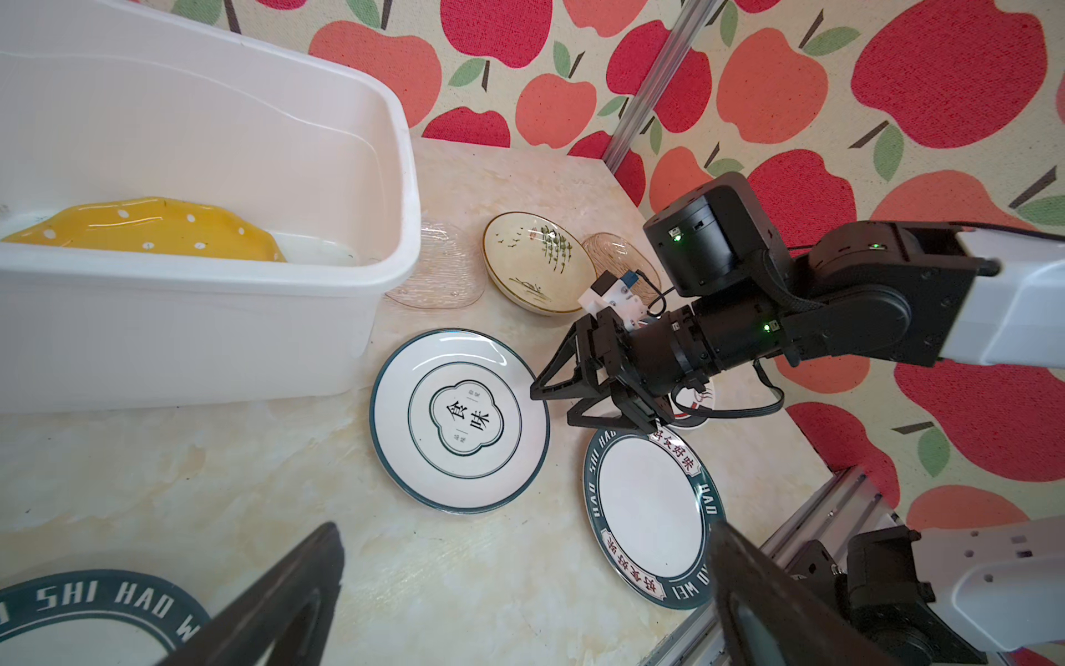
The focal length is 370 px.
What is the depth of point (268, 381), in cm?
29.0
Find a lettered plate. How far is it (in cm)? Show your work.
Pixel: (460, 431)
Endpoints: (459, 329), (459, 513)
Apparent size = 513 - 329 = 184 px
True size ≈ 17.8 cm
Distance from the camera = focal length × true size / apparent size = 370 × 17.8 / 184 = 35.8 cm
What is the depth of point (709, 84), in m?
0.700
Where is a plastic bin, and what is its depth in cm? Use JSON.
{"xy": [150, 105], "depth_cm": 28.7}
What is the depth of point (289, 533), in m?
0.279
